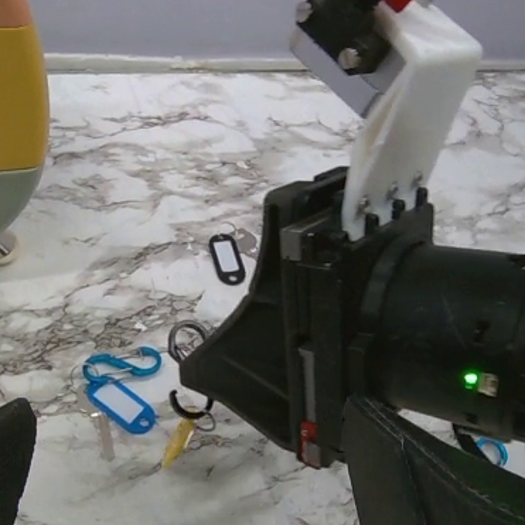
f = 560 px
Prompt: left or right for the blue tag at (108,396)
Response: Left

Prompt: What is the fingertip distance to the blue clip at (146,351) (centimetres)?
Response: About 22.6 cm

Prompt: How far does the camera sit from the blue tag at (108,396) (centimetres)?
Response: About 35.0 cm

